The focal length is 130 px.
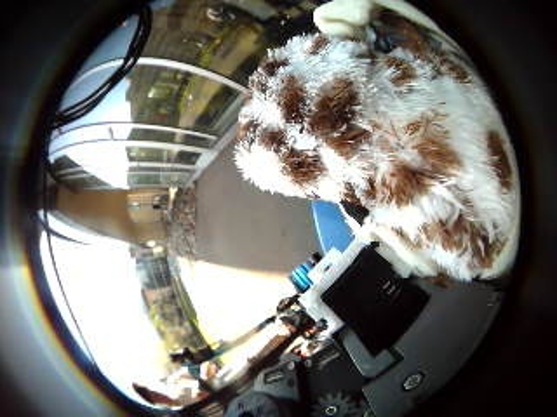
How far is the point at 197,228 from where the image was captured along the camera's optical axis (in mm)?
3683

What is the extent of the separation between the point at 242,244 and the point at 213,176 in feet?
5.62

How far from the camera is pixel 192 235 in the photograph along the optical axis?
4071 millimetres

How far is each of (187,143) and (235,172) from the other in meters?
1.21

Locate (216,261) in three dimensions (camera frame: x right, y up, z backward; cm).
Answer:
(-142.8, -132.2, -279.5)

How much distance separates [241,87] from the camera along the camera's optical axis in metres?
1.16

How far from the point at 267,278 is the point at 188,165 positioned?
10.271 ft

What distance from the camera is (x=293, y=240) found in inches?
55.18

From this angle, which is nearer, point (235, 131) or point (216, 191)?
point (235, 131)

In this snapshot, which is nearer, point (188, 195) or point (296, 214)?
point (296, 214)

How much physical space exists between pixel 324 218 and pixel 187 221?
207.92 inches

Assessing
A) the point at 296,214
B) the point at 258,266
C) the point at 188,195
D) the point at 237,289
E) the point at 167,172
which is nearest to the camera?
the point at 296,214

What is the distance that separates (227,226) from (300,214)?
158.3 centimetres

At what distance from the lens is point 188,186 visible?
405.2 cm

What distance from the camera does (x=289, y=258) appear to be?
4.704 feet

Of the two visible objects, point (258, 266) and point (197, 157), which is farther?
point (197, 157)

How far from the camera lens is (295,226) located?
138.8cm

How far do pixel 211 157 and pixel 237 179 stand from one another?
46.18 inches

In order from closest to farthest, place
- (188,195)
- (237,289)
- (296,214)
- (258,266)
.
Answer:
(296,214)
(258,266)
(237,289)
(188,195)

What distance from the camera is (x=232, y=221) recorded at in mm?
2231

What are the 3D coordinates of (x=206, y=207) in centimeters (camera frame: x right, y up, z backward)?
(-179.8, -6.2, -309.5)

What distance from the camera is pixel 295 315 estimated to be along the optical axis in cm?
56.1

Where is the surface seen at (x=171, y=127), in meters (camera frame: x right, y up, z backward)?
(-1.658, 1.212, -1.506)
